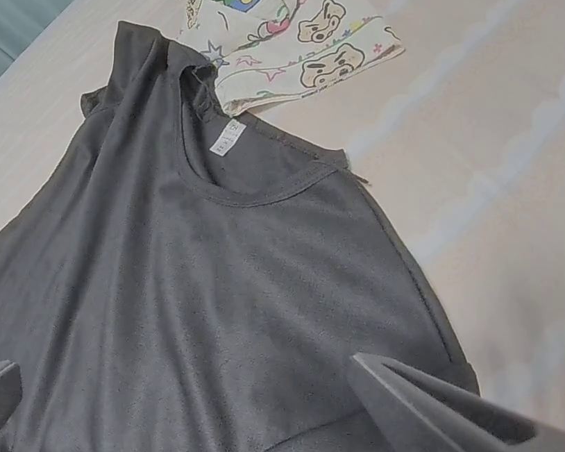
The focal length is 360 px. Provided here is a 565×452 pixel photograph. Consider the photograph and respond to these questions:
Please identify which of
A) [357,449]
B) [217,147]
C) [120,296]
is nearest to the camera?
[357,449]

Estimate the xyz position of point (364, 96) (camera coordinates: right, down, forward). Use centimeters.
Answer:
(6.0, -8.7, 24.6)

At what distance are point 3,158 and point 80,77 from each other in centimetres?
22.1

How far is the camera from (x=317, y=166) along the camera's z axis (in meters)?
0.229

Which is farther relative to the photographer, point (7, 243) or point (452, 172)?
point (7, 243)

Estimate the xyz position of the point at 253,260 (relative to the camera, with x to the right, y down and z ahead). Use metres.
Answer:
(-0.017, 0.020, 0.214)

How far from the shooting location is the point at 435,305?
0.556 ft

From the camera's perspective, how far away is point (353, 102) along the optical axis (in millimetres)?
248

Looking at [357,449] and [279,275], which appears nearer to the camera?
[357,449]

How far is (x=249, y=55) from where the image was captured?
12.25 inches

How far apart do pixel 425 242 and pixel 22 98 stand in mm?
860

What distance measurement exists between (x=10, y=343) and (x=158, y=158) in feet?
0.767

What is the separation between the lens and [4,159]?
0.514 m

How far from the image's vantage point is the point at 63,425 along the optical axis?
0.206 m

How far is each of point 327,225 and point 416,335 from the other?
7.6 cm

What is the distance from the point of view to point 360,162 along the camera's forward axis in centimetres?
22.5

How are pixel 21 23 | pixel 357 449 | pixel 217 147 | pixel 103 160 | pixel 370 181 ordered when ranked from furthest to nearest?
pixel 21 23
pixel 103 160
pixel 217 147
pixel 370 181
pixel 357 449

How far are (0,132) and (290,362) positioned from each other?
79.9 cm

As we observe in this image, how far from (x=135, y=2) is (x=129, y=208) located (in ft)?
1.687

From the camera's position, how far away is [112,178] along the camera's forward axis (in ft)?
1.019

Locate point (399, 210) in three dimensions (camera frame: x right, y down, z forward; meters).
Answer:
(0.064, -0.008, 0.202)

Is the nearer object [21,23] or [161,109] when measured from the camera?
[161,109]

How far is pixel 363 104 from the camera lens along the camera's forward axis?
24.3 cm
